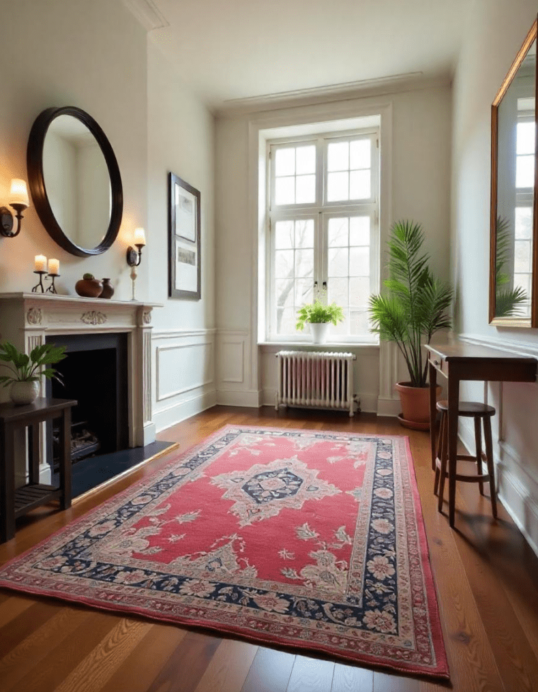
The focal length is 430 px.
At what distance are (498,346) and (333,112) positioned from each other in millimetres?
3287

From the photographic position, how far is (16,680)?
1.15m

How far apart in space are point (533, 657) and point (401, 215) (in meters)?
3.83

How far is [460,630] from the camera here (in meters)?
1.34

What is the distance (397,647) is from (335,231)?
13.5 feet

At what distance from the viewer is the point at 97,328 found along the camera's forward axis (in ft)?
9.15

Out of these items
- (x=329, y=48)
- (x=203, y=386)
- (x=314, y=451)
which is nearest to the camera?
(x=314, y=451)

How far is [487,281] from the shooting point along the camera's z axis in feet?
8.91

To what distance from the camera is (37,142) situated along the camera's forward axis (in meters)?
2.38

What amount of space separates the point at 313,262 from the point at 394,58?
2010 millimetres

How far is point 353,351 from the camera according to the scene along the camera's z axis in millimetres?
4536

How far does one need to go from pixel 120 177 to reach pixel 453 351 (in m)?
2.53

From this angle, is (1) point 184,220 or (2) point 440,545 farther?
(1) point 184,220

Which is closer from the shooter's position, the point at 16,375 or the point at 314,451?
the point at 16,375

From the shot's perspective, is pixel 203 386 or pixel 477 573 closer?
pixel 477 573

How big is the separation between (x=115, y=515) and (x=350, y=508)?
1.17 m

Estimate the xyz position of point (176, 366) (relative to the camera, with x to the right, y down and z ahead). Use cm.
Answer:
(-87, 19, 408)

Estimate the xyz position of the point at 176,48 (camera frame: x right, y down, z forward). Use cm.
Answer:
(-80, -256, 370)

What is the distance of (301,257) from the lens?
487cm

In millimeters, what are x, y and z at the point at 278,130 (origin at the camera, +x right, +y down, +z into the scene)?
(105, -2370, 4736)

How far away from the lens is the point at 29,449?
229 cm

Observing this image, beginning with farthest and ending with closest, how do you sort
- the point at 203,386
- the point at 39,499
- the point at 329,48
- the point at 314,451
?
the point at 203,386 > the point at 329,48 > the point at 314,451 > the point at 39,499

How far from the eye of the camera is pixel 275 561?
1712 mm
